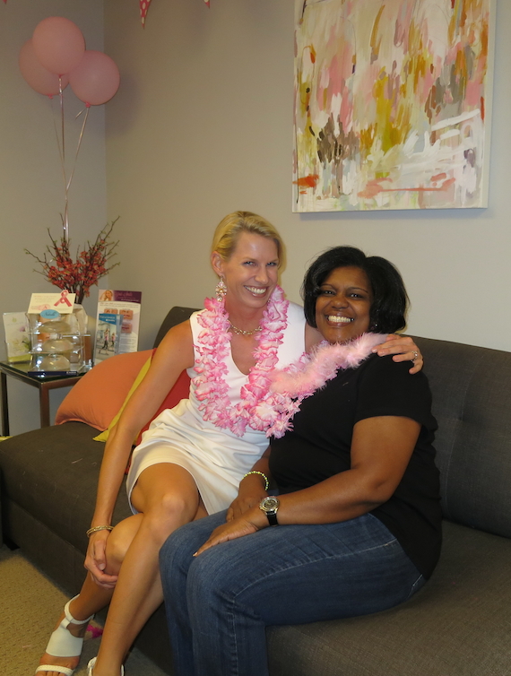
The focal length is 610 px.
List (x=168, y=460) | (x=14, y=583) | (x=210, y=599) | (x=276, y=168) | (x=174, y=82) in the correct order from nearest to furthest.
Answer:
(x=210, y=599)
(x=168, y=460)
(x=14, y=583)
(x=276, y=168)
(x=174, y=82)

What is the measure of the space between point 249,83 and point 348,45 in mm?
655

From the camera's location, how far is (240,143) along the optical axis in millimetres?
2869

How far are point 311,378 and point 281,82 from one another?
1585mm

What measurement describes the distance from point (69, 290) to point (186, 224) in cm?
71

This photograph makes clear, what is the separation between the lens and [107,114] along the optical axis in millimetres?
3766

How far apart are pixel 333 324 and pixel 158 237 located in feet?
6.69

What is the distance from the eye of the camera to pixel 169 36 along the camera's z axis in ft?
10.5

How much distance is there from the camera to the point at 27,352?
10.4ft

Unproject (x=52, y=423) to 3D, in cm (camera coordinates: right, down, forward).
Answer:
(-124, 52, 371)

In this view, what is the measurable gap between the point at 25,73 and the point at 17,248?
37.5 inches

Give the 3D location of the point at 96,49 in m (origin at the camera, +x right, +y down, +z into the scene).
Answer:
(-0.98, -1.78, 3.73)

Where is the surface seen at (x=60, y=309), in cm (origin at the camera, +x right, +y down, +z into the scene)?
(-94, -14, 293)

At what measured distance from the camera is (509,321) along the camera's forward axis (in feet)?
6.36

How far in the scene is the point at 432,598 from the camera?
53.2 inches

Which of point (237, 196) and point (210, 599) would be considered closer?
point (210, 599)

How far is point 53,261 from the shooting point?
3.65 meters

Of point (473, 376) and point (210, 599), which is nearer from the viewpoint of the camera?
point (210, 599)

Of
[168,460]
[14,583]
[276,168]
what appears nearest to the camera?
[168,460]

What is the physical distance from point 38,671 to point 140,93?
2926 mm

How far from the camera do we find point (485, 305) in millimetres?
1999

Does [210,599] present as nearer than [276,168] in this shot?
Yes

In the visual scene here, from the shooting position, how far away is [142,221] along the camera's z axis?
3.56m
